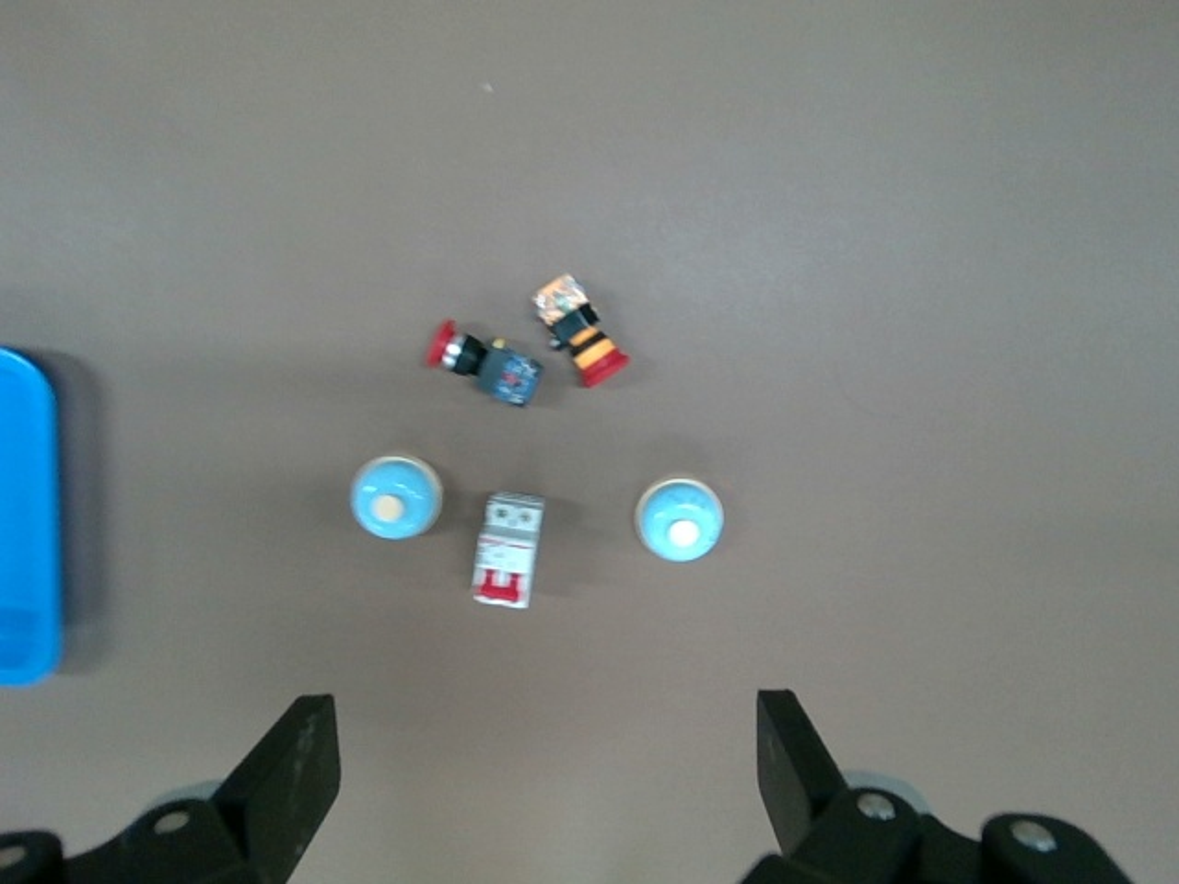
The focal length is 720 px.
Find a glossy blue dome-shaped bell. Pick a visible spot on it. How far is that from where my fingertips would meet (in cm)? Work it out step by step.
Where the fingertips would meet: at (546, 704), depth ≈ 16.4 cm
Glossy blue dome-shaped bell: at (395, 488), depth ≈ 51.3 cm
Ahead = object depth − fingertip depth = 51.3 − 16.4 = 34.9 cm
Right of the fingertips ≈ -13.2 cm
Down from the fingertips ≈ -2.8 cm
Straight-line distance = √(ahead² + right² + down²) = √(34.9² + (-13.2)² + (-2.8)²) = 37.4 cm
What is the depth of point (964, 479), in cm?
54.3
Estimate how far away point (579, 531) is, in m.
0.556
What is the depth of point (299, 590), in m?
0.567
